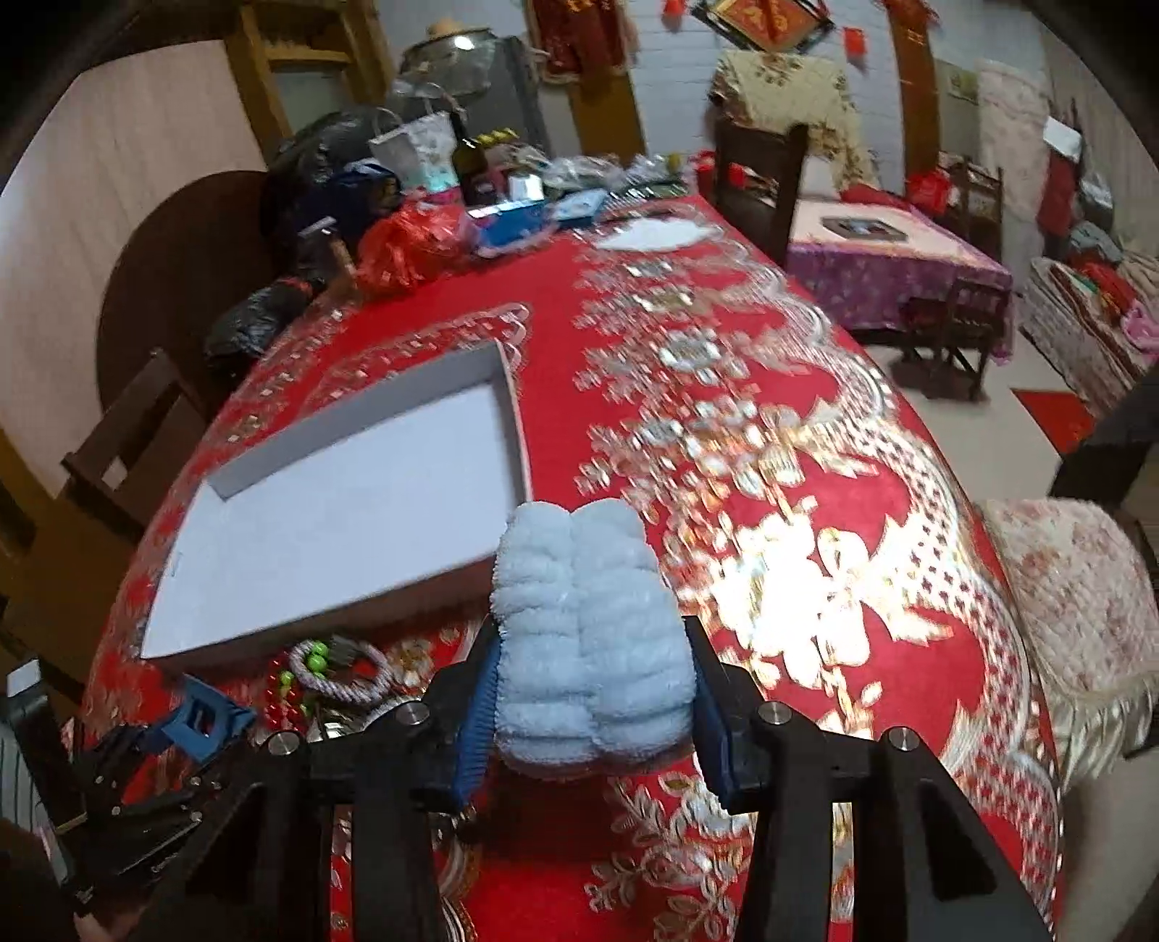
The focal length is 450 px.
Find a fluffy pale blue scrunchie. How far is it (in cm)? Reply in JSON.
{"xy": [597, 678], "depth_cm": 9.5}
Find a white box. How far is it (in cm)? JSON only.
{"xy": [368, 514], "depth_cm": 28.2}
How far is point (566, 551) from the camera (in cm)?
12.2
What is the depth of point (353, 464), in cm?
32.5
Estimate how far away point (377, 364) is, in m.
0.450
